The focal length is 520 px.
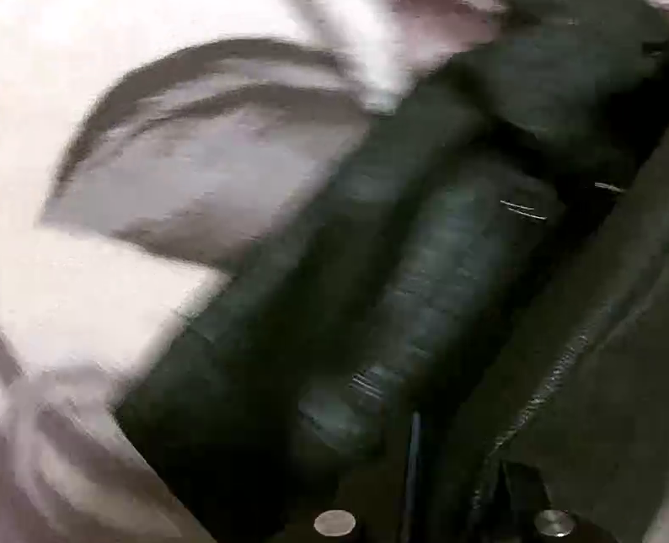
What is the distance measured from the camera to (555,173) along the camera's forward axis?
0.565ft

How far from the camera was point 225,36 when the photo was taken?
26.6 centimetres

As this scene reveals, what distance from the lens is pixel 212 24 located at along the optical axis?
0.885 feet

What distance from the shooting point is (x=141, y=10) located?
10.67 inches

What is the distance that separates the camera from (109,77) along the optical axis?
0.256 metres

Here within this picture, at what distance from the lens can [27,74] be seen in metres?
0.255
